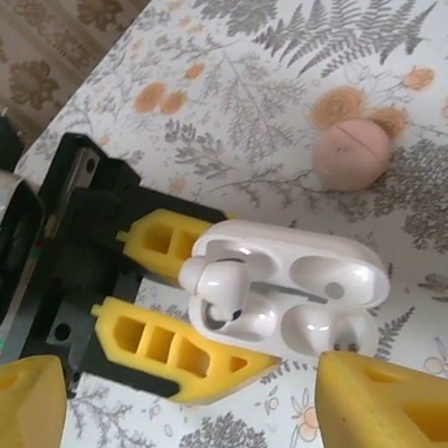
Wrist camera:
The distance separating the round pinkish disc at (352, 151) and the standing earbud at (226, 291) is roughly 195 millimeters.
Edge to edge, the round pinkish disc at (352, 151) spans 48 millimeters.
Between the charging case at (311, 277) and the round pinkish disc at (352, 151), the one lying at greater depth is the round pinkish disc.
